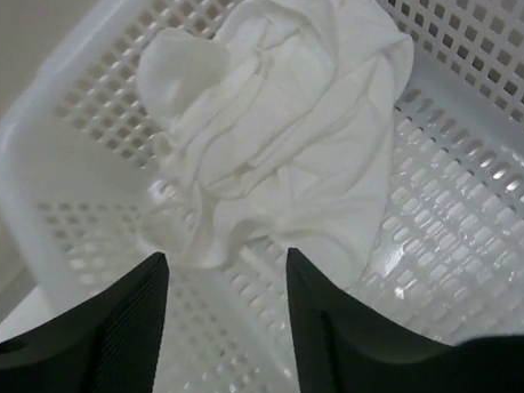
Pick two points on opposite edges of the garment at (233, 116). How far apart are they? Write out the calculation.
Actual span ≈ 14.9 cm
Edge pixels: (146, 105), (391, 138)
Apparent span = √((391 - 146)² + (138 - 105)²) = 247 px
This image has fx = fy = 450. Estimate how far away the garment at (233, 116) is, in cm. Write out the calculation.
Depth = focal length · actual span / apparent span = 450 · 14.9 / 247 = 27.1 cm
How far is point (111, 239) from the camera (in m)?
0.27
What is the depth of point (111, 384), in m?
0.08
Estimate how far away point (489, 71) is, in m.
0.24
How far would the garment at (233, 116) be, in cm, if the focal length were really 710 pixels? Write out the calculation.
Depth = focal length · actual span / apparent span = 710 · 14.9 / 247 = 42.8 cm
